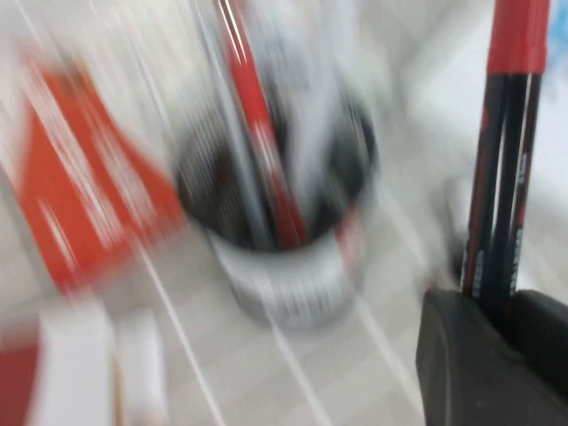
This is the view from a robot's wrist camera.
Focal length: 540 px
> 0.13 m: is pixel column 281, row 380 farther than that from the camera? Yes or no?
yes
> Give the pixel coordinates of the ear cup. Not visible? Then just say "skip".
skip
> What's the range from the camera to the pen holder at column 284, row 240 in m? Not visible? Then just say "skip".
0.256 m
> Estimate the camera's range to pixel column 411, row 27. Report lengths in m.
0.423 m
